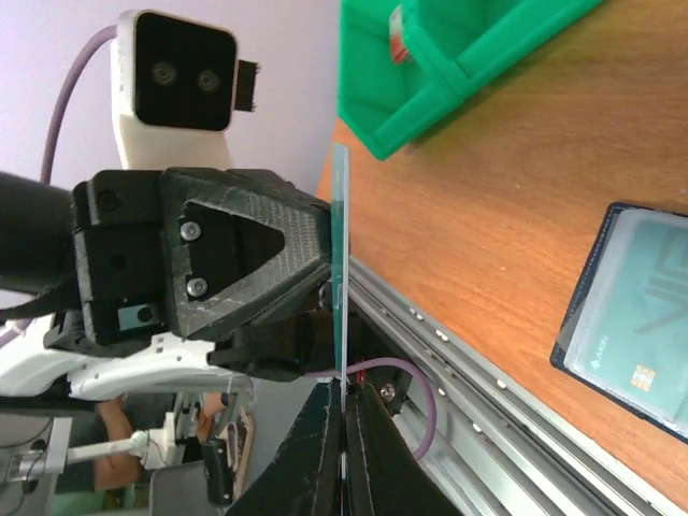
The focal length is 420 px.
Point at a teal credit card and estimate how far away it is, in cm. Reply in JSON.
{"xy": [629, 343], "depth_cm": 21.2}
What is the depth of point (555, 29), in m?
0.265
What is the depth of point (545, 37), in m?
0.272
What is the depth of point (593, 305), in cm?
23.1
